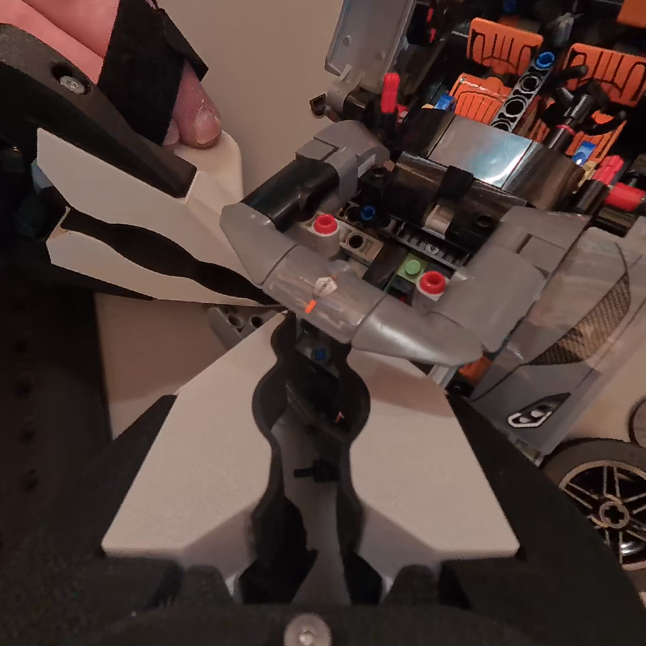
1. Not the pixel distance, the real one: how far is the pale table at pixel (257, 23) from the loose black wheel at pixel (624, 512)?
26.2 centimeters
2. Check whether the distance from the camera to the spot at pixel (577, 491) is below 20 centimeters. (Y/N)
Y
3. Report the point-to-point distance between the spot at pixel (499, 34) and the grey Lego car at pixel (566, 288).
8.7 centimeters
4. Does the camera see the pale table at pixel (257, 23) at a greater distance than the grey Lego car at pixel (566, 288)? (Y/N)
Y
5. What is the distance between the spot at pixel (2, 394) and the spot at pixel (530, 168), measured point to point?
23.3 centimeters
6. 9 centimeters: is the spot at pixel (530, 168) farther than that from the camera? (Y/N)
Y
7. Tell me the distance from the viewpoint to the loose black wheel at pixel (624, 512).
11.7 centimeters
